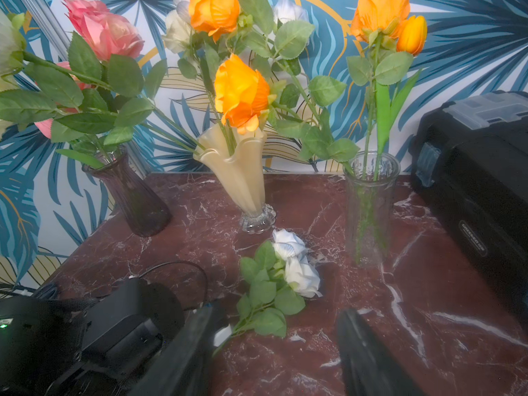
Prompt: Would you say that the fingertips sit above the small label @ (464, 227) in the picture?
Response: No

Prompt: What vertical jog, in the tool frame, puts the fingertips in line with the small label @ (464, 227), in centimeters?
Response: Down by 14.7cm

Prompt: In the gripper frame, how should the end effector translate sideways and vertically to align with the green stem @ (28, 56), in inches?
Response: Left by 10.0in, then up by 3.6in

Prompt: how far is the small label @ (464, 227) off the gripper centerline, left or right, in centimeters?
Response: Right by 32.2cm

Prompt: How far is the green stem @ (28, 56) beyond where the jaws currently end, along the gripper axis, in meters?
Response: 0.203m

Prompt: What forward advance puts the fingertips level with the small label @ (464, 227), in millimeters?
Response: 264mm

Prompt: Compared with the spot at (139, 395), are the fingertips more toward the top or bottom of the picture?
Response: Top

